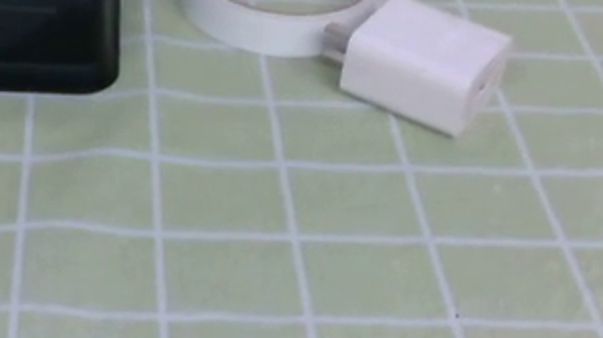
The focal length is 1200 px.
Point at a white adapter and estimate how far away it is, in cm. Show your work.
Position in the image: (416, 62)
Opposite edges: (329, 26), (493, 91)
Size in pixels = sqrt((493 - 329)^2 + (91 - 26)^2) = 176 px
True size ≈ 7.0 cm
Depth = focal length * true size / size in pixels = 1200 * 7.0 / 176 = 47.7 cm
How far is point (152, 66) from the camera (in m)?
0.491
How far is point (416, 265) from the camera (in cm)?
41.3
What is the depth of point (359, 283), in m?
0.404
